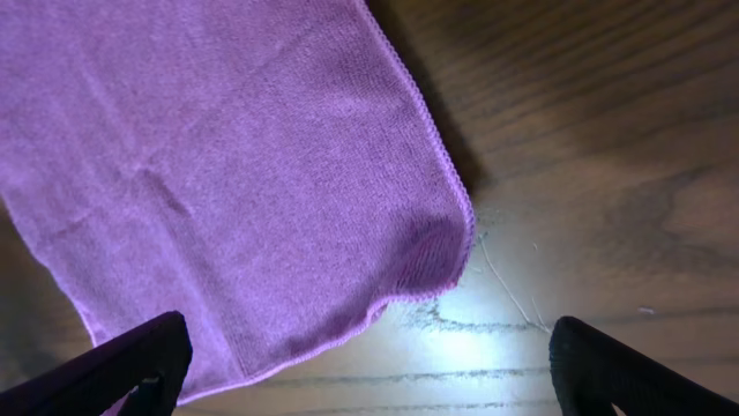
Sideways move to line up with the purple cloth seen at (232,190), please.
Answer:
The lateral move that lines the hand up with the purple cloth seen at (232,190) is 2.9 inches to the left.
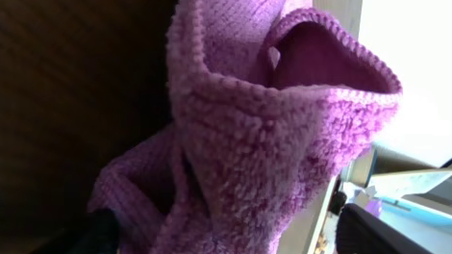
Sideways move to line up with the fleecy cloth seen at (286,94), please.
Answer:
The lateral move that lines the hand up with the fleecy cloth seen at (286,94) is 0.6 inches to the right.
